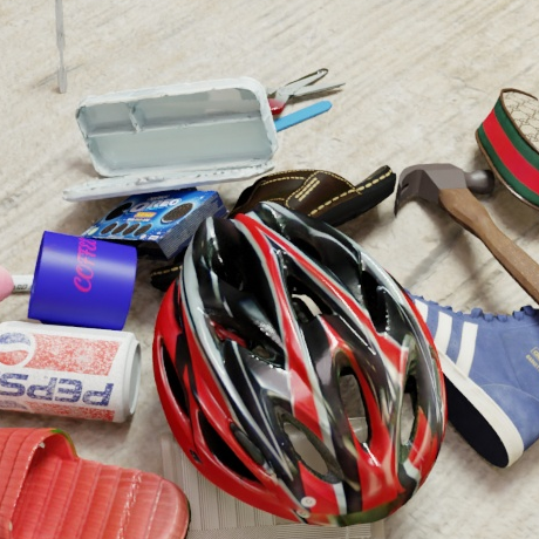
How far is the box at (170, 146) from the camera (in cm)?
104.4
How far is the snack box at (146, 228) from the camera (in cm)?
102.3
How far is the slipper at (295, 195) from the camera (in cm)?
102.7
